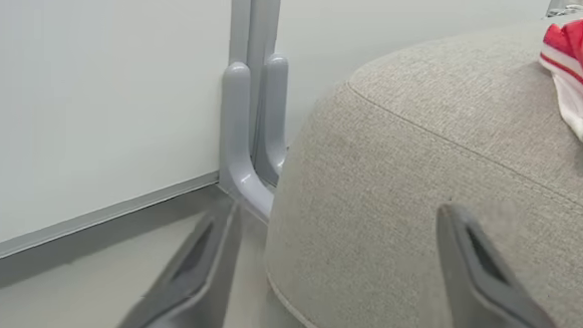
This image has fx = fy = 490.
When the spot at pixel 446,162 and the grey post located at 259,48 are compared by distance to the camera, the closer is the spot at pixel 446,162.
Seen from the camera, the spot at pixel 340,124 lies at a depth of 16.1 inches.
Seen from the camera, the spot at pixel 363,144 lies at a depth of 15.2 inches.
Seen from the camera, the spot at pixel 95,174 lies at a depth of 24.6 inches.
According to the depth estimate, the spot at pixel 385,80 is 16.4 inches from the camera.
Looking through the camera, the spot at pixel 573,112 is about 13.6 inches away.
